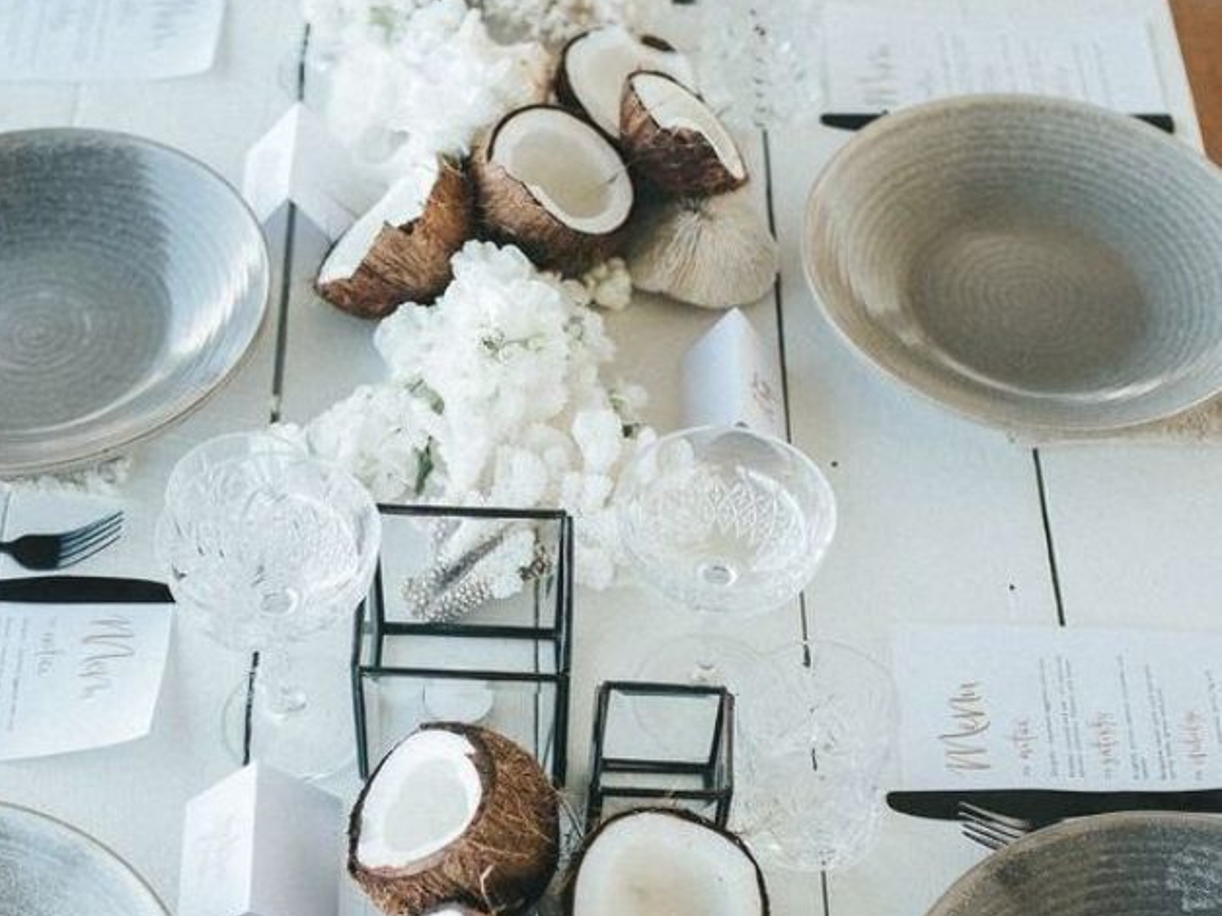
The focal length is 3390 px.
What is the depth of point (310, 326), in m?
1.77
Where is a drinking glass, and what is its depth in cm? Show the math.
Location: (275, 581)
Endpoints: (242, 433), (326, 774)
Apparent span = sqrt((326 - 242)^2 + (774 - 433)^2) = 351 px
Physical span: about 16.5 cm
Distance = focal length * physical span / apparent span = 3390 * 16.5 / 351 = 159.4 cm
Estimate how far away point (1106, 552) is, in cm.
169.3
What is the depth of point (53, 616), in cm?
164.8
